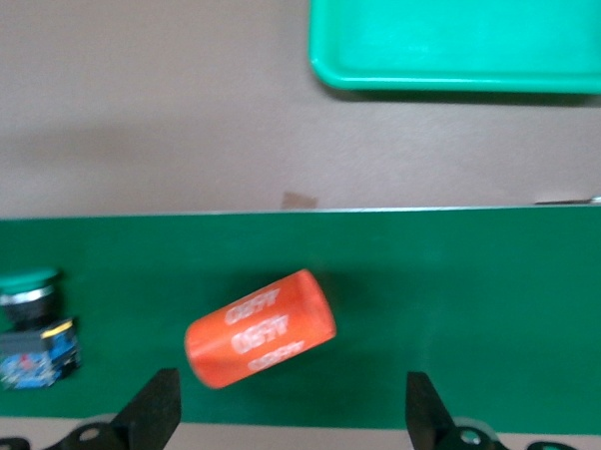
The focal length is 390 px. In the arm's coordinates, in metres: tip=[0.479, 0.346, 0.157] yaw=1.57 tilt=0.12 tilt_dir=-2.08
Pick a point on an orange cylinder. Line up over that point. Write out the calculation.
Orange cylinder: pixel (261, 326)
Spot straight below the gripper: (307, 353)
Offset right in the image ≈ -0.023 m
Offset up in the image ≈ 0.015 m
Image right, in the arm's axes = (cos(yaw), sin(yaw)) = (cos(1.57), sin(1.57)) = (0.001, 1.000)
Image up, in the arm's axes = (-sin(yaw), cos(yaw)) = (-1.000, 0.001)
Move = offset right × image right + offset up × image up = -0.023 × (0.001, 1.000) + 0.015 × (-1.000, 0.001) = (-0.015, -0.023) m
Target = tip + move = (0.479, 0.346) + (-0.015, -0.023) = (0.464, 0.323) m
Distance to move = √((-0.015)² + (-0.023)²) = 0.027 m
Lined up before moving (within 0.02 m)? 0.027 ≥ 0.02, so no
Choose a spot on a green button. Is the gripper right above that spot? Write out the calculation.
Green button: pixel (31, 338)
Spot straight below the gripper: (307, 353)
Offset right in the image ≈ -0.190 m
Offset up in the image ≈ -0.007 m (measured parallel to the ground, though from here the point appears above the landing spot)
Image right, in the arm's axes = (cos(yaw), sin(yaw)) = (cos(1.57), sin(1.57)) = (0.001, 1.000)
Image up, in the arm's axes = (-sin(yaw), cos(yaw)) = (-1.000, 0.001)
Move = offset right × image right + offset up × image up = -0.190 × (0.001, 1.000) + (-0.007) × (-1.000, 0.001) = (0.007, -0.190) m
Target = tip + move = (0.479, 0.346) + (0.007, -0.190) = (0.486, 0.156) m
Distance to move = √(0.007² + (-0.190)²) = 0.190 m
Lined up (within 0.02 m)? 0.190 ≥ 0.02, so no
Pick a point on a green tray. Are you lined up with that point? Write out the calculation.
Green tray: pixel (470, 51)
Spot straight below the gripper: (307, 353)
Offset right in the image ≈ 0.114 m
Offset up in the image ≈ 0.197 m
Image right, in the arm's axes = (cos(yaw), sin(yaw)) = (cos(1.57), sin(1.57)) = (0.001, 1.000)
Image up, in the arm's axes = (-sin(yaw), cos(yaw)) = (-1.000, 0.001)
Move = offset right × image right + offset up × image up = 0.114 × (0.001, 1.000) + 0.197 × (-1.000, 0.001) = (-0.197, 0.114) m
Target = tip + move = (0.479, 0.346) + (-0.197, 0.114) = (0.282, 0.460) m
Distance to move = √((-0.197)² + 0.114²) = 0.228 m
Lined up (within 0.02 m)? 0.228 ≥ 0.02, so no
